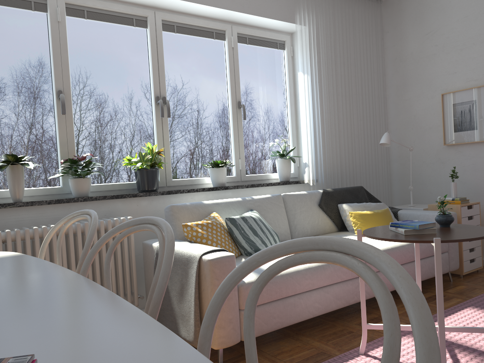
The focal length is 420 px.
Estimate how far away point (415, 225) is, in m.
2.124
